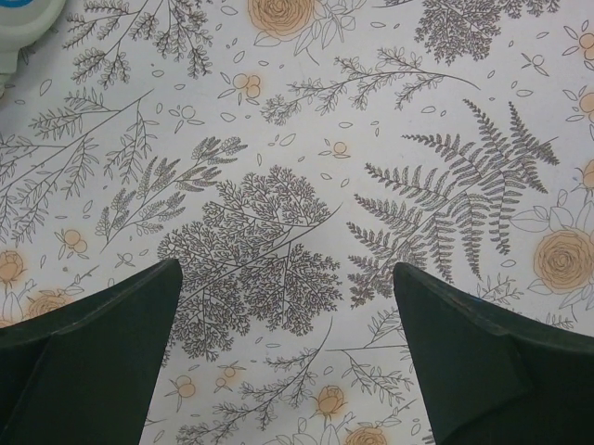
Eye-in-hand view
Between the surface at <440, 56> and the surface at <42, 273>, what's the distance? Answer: Approximately 28.1 centimetres.
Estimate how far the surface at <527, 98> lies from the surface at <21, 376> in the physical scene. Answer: Close to 27.0 centimetres.
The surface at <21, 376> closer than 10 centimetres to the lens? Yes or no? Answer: yes
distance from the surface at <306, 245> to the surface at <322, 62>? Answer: About 11.1 centimetres.
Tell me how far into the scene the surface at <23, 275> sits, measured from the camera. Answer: Estimated at 22.7 centimetres.
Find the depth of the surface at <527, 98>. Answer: About 22.1 centimetres from the camera.
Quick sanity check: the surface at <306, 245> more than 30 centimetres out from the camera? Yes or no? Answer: no
